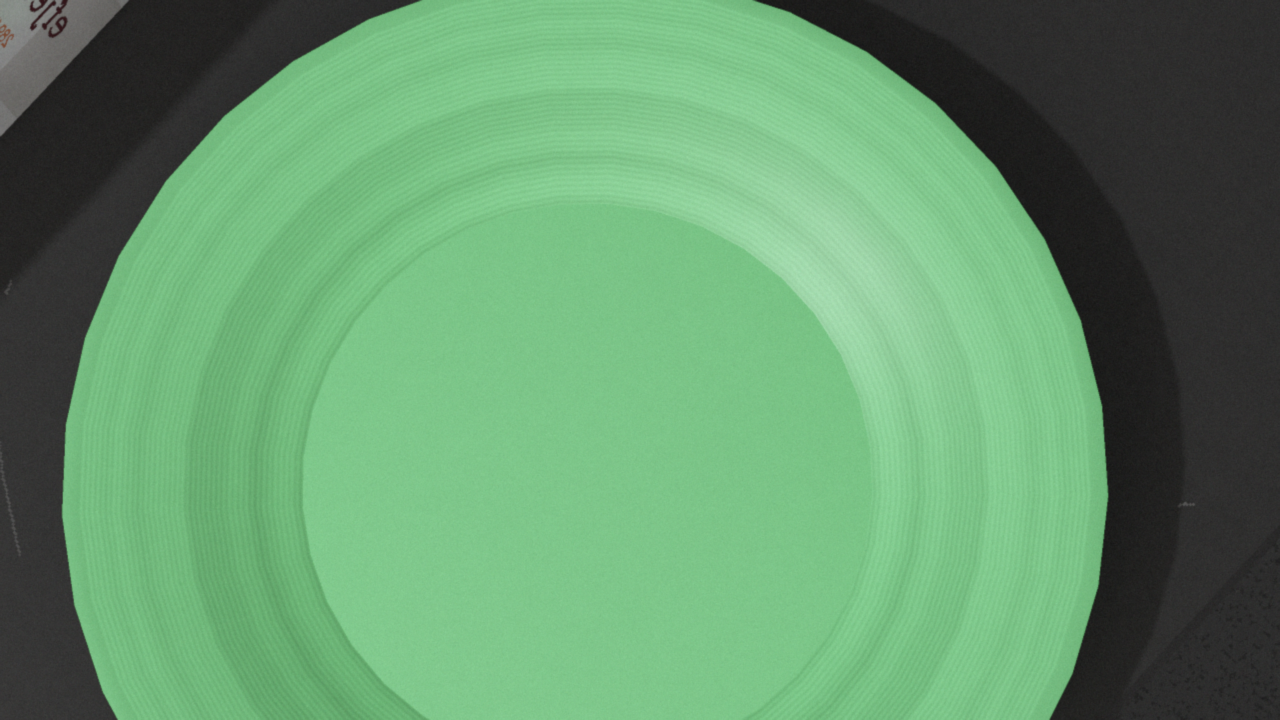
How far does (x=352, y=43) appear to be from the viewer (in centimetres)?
41.4

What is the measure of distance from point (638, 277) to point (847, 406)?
0.048 m

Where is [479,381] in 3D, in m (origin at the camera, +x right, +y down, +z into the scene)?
(-0.031, 0.004, 0.417)

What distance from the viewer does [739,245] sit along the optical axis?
42.3 cm

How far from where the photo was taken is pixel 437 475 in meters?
0.413

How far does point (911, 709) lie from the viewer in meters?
0.395

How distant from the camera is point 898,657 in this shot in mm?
400

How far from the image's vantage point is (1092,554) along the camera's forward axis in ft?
1.287

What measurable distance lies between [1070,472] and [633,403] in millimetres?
84

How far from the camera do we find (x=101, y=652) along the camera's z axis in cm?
38.8

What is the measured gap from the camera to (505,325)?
0.420 meters

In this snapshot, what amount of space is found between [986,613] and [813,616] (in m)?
0.033

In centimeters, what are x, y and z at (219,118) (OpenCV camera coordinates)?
(-8.5, -4.9, 43.3)

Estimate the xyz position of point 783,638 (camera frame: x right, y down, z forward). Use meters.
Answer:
(0.027, 0.053, 0.406)

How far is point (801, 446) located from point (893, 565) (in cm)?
2.9

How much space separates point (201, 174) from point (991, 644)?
0.568 feet

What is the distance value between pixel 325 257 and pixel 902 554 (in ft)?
0.411

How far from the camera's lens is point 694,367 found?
418mm
